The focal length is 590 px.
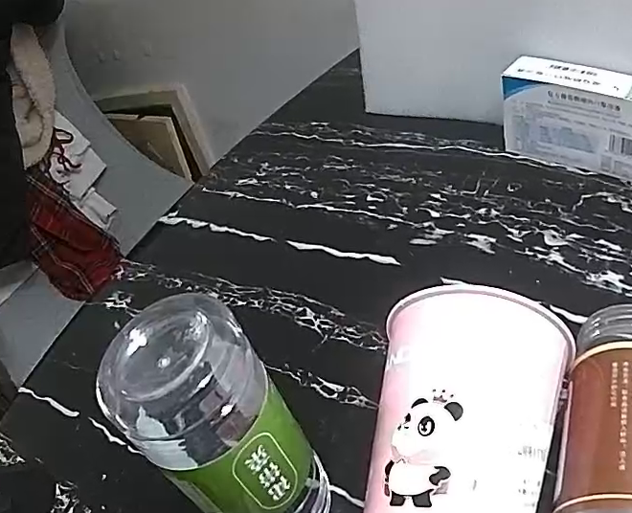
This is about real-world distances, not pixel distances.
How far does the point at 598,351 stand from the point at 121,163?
0.986 m

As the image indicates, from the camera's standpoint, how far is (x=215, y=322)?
208mm

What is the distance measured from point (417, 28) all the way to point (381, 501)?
408 mm

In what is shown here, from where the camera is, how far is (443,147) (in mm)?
489

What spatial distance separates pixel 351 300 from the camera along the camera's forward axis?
380 mm

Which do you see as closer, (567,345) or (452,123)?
(567,345)

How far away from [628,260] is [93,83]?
1180 mm

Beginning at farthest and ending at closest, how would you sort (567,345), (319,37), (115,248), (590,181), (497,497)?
(115,248)
(319,37)
(590,181)
(567,345)
(497,497)

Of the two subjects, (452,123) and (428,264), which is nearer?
(428,264)

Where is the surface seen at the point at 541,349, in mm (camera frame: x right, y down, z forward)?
(91, 36, 224)

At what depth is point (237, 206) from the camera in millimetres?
505

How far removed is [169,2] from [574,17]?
74.4cm

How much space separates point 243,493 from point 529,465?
0.114 meters

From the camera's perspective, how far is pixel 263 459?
0.720 feet

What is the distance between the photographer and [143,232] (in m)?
1.054

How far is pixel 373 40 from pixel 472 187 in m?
0.180

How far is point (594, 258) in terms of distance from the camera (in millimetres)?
351

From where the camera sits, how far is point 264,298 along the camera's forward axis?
407mm

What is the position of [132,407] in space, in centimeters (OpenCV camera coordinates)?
(-6.5, 4.7, 19.3)

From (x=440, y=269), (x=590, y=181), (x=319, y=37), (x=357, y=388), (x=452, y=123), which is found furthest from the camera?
(x=319, y=37)

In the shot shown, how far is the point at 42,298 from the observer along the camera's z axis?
937 mm

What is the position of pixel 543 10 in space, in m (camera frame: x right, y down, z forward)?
(0.154, -0.199, 0.402)

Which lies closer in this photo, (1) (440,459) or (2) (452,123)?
(1) (440,459)
